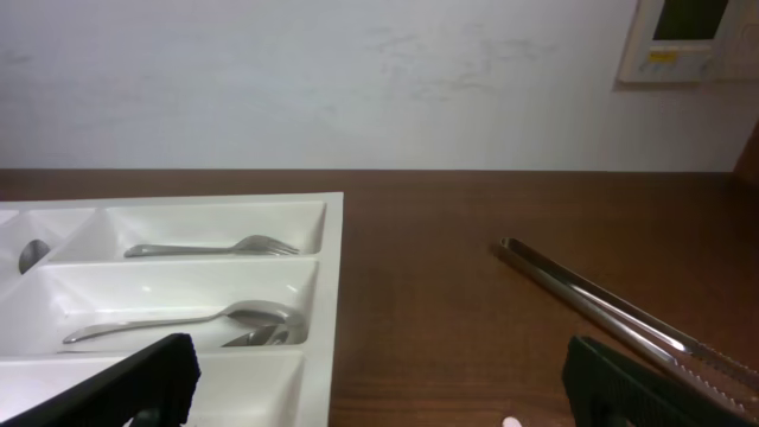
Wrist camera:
Prompt: Is the gripper to the left of the fork at (256,244) in the image? Return a boolean.
Response: False

Prompt: Determine if the end effector, advanced 6.3 inches along its pointing direction, would still be short of the tray at (88,286). Return a boolean.
Response: True

Prompt: The spoon at (256,313) within 6 inches of the fingers' ends? Return a boolean.
Response: False

Prompt: What's the left-right separation from the fingertips to the tray at (88,286), in inches? Roughly is fine.
Response: left: 10

Prompt: How far does the fork at (256,244) lie from the point of view of this shot, in inches? Roughly is fine.
Response: 17

